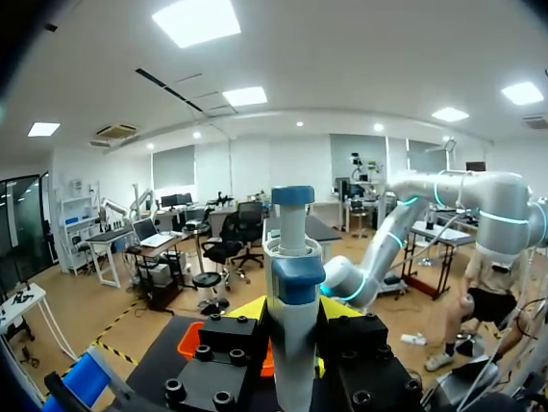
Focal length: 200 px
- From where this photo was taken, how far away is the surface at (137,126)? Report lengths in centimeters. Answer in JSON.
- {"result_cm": 310.9}
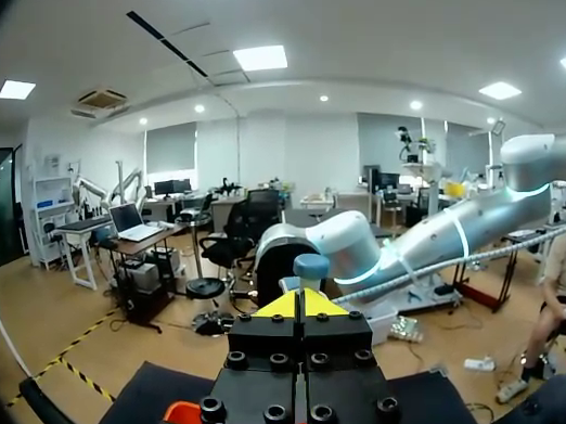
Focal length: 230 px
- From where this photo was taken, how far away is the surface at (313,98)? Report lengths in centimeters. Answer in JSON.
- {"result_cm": 374.6}
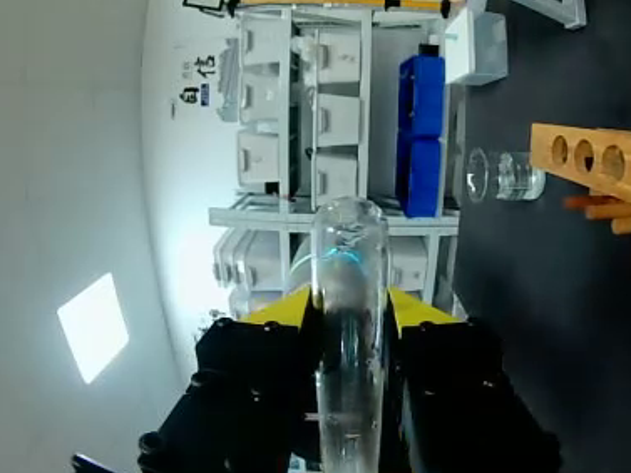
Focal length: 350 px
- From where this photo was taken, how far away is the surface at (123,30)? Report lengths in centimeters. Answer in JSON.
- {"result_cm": 192.5}
